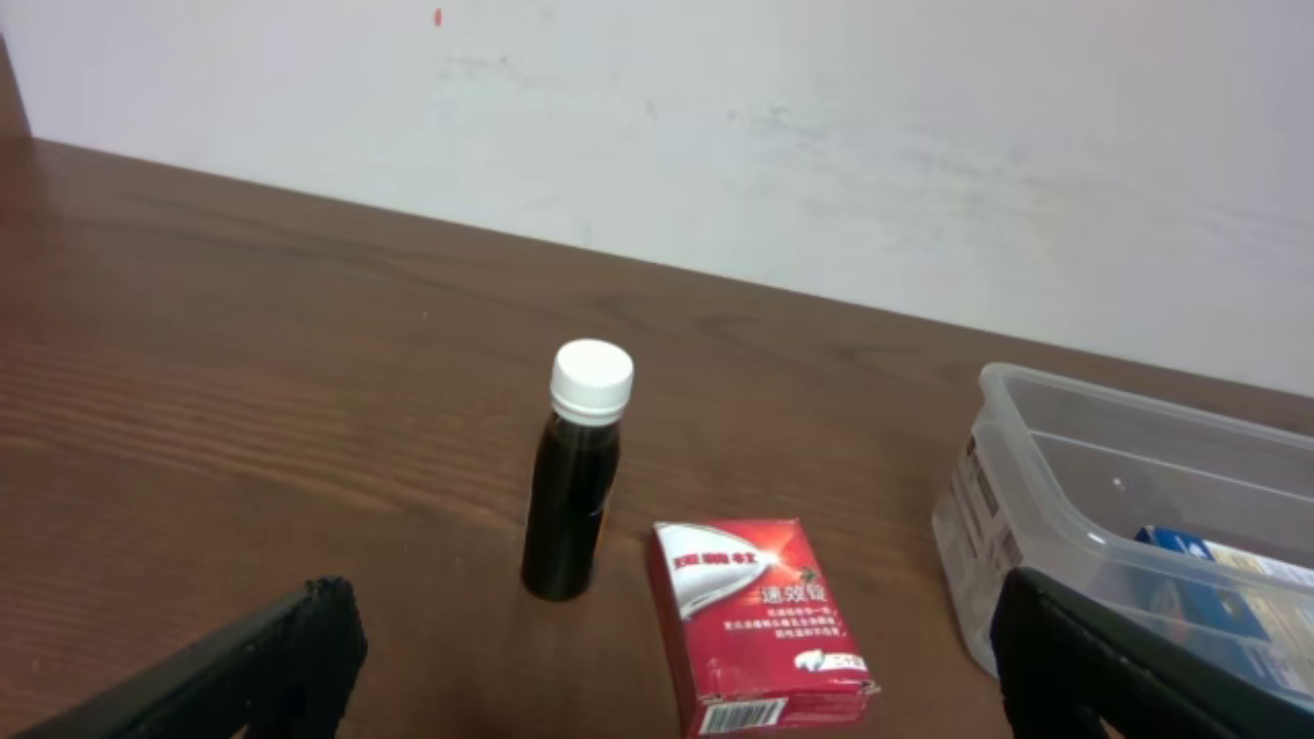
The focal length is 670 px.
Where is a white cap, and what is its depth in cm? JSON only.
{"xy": [596, 368], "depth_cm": 23.9}
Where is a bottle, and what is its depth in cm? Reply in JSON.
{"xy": [577, 460], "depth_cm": 25.0}
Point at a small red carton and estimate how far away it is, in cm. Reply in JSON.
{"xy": [768, 668], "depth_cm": 24.4}
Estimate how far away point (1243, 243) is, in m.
0.565
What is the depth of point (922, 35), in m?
0.492
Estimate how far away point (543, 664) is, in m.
0.267
